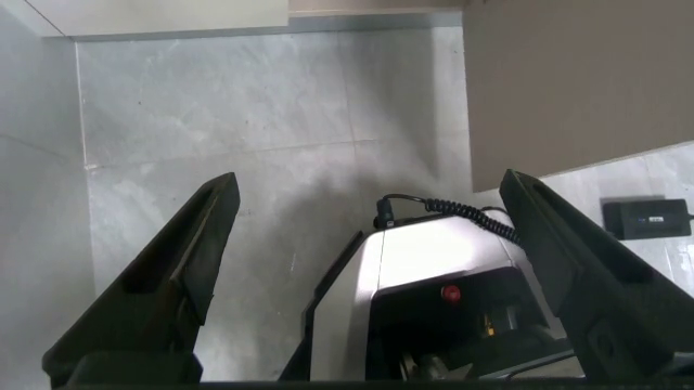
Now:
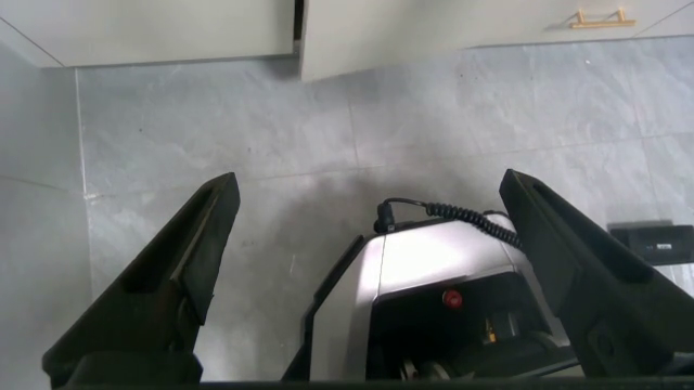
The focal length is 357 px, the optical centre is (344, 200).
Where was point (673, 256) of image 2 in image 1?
[665, 228]
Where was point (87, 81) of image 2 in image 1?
[87, 54]
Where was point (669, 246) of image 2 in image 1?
[661, 219]
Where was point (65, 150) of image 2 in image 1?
[66, 119]
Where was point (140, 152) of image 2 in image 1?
[139, 124]
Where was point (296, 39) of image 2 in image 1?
[291, 10]
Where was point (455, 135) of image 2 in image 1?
[450, 110]
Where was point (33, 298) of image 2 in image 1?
[35, 257]
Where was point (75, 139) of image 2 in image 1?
[75, 110]
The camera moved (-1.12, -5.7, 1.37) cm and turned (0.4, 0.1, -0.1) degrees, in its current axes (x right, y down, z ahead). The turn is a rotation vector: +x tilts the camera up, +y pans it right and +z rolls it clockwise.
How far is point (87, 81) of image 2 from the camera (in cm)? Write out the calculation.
Match in image 1: (87, 54)
Lens distortion: small
Without the rotation = (87, 54) rotated by (-0.4, -0.1, 0.1) degrees = (87, 56)
Shift in y = 56 - 81 = -25 px
Pixels from centre = 56 - 200 = -144 px
Depth = (focal length * move down - pixels from centre * move ahead) / shift = (357 * (-5.7) - (-144) * 1.37) / (-25) = (-2034.9 - (-197.28)) / (-25) = -1837.62 / (-25) = 73.5 cm
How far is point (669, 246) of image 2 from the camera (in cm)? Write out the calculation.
Match in image 1: (661, 219)
Lens distortion: small
Without the rotation = (661, 219) rotated by (-0.4, -0.1, 0.1) degrees = (660, 222)
Shift in y = 222 - 246 = -24 px
Pixels from centre = 222 - 200 = 22 px
Depth = (focal length * move down - pixels from centre * move ahead) / shift = (357 * (-5.7) - 22 * 1.37) / (-24) = (-2034.9 - 30.14) / (-24) = -2065.04 / (-24) = 86.0 cm
